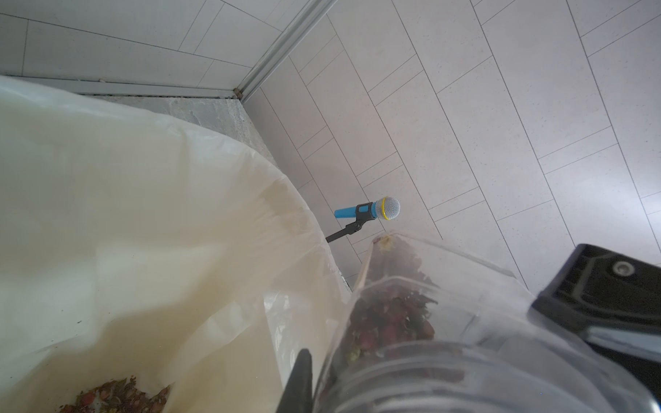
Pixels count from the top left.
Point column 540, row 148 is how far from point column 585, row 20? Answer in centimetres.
20.8
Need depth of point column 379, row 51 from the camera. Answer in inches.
23.4
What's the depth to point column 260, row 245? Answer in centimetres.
19.8
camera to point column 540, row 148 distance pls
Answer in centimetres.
54.9
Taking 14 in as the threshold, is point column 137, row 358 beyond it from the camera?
no
